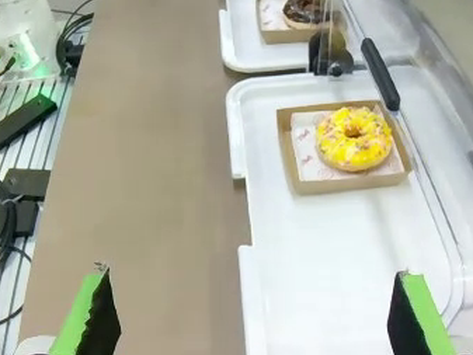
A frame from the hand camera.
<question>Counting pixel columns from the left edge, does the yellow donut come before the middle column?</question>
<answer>No.</answer>
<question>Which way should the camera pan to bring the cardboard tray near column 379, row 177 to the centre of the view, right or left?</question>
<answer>Right.</answer>
